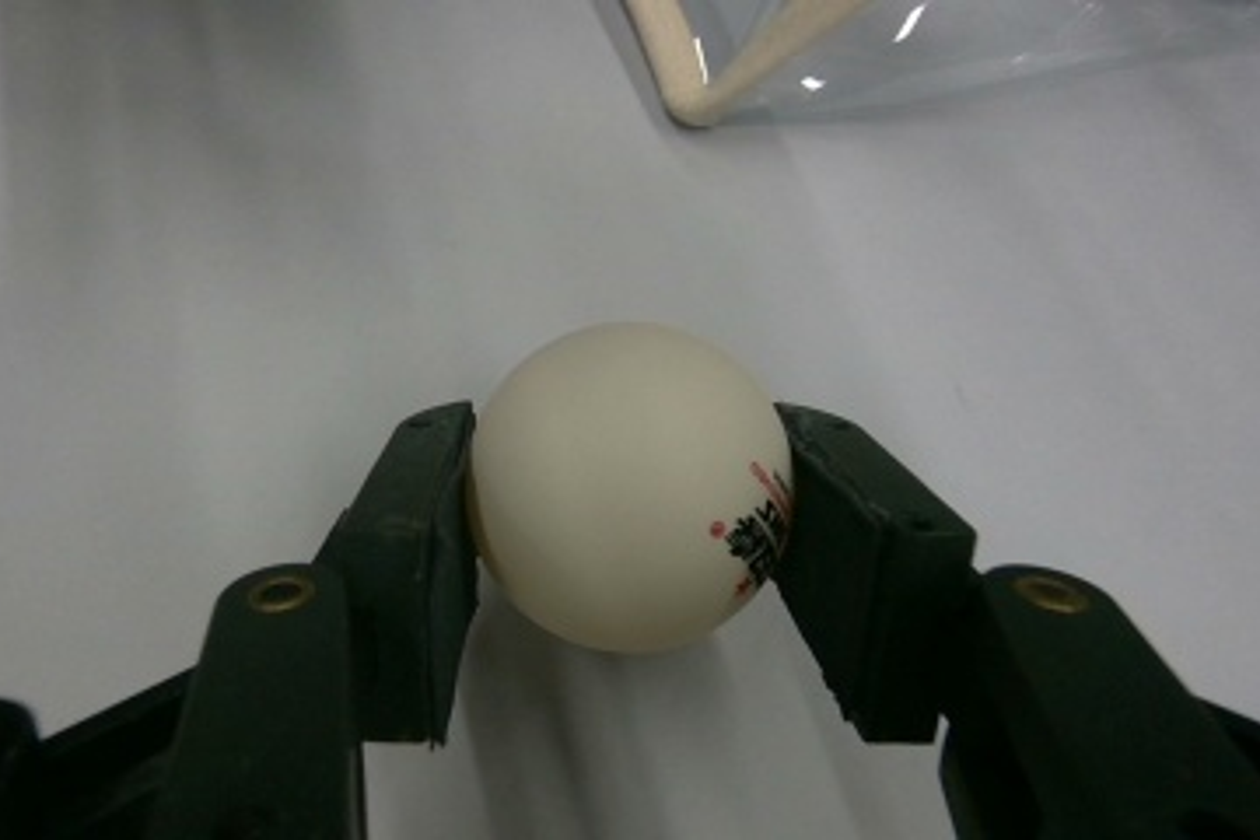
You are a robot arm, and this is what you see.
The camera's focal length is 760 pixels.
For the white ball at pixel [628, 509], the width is 3.2 cm.
